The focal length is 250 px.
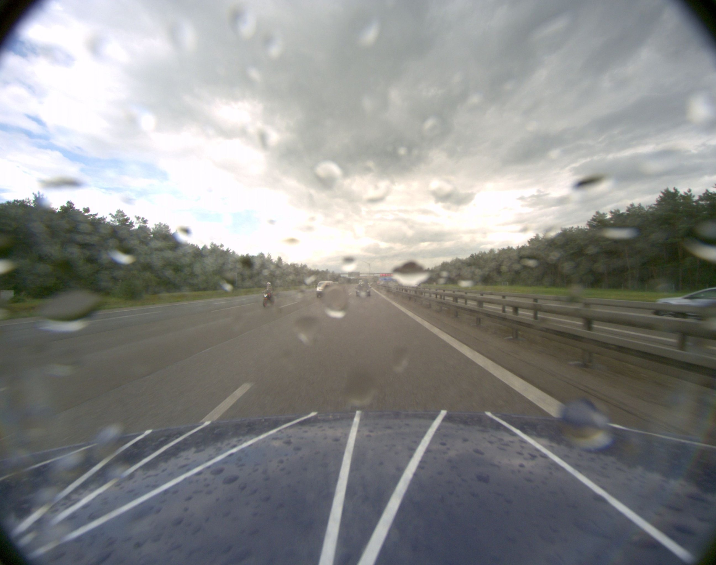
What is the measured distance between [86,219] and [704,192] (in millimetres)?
95126

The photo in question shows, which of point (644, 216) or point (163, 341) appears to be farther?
point (644, 216)

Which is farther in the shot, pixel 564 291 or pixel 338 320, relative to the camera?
pixel 564 291

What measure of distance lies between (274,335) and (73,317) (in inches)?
633

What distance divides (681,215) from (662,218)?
10.4ft

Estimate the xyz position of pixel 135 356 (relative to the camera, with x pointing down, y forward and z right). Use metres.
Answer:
(1.77, 6.30, -5.60)

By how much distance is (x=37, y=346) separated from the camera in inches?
300

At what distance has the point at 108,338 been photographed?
8.53m

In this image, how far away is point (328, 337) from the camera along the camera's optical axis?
7623 millimetres

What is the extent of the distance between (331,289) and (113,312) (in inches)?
697

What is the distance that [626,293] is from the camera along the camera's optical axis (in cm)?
3519

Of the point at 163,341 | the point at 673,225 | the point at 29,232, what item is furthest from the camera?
the point at 673,225

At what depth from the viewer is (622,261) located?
4799cm

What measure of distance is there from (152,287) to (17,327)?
98.6ft

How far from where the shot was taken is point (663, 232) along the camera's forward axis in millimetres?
41630

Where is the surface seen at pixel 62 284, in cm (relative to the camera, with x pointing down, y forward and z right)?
(-12, 2785, -3292)

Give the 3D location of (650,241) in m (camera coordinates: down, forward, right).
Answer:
(-6.73, 38.39, 44.49)

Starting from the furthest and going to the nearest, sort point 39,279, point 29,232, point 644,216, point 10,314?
point 644,216
point 29,232
point 39,279
point 10,314

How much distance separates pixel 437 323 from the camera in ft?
31.9

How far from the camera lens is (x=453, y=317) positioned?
432 inches

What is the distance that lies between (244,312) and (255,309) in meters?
1.26

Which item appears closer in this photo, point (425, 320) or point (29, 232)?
point (425, 320)

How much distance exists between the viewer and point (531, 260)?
69790 mm
